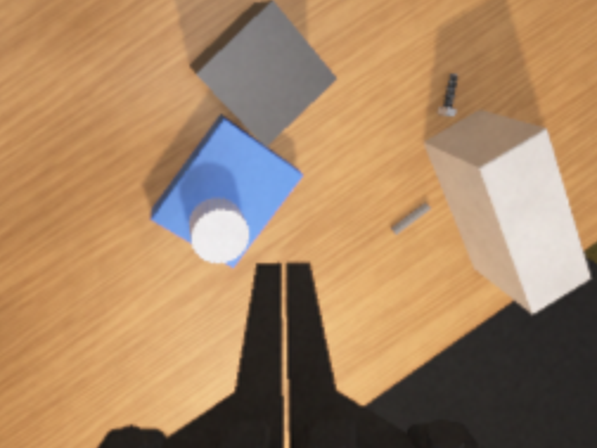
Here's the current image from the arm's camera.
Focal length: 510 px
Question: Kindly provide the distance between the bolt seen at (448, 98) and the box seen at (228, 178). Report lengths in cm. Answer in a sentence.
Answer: The 3D distance between the bolt seen at (448, 98) and the box seen at (228, 178) comes to 17 centimetres.

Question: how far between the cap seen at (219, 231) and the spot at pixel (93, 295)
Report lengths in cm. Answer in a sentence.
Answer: Measured in 3D, the distance from the cap seen at (219, 231) to the spot at pixel (93, 295) is 11 centimetres.

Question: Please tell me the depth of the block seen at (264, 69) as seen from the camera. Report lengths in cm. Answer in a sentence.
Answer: Along the camera's viewing axis, the block seen at (264, 69) is 28 centimetres out.

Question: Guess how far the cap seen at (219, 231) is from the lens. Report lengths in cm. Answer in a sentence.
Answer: Along the camera's viewing axis, the cap seen at (219, 231) is 33 centimetres out.

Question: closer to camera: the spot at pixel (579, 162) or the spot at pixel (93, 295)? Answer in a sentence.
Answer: Looking at the spot at pixel (579, 162) and the spot at pixel (93, 295), the camera sits closer to the spot at pixel (93, 295).

